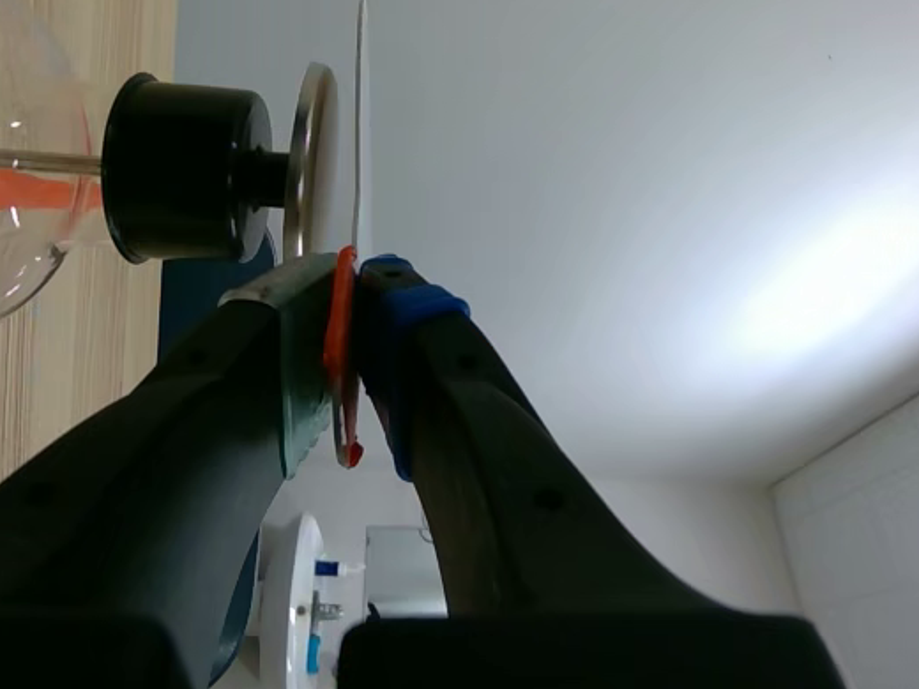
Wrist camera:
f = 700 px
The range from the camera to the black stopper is 0.132 metres.
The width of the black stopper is 0.035 metres.
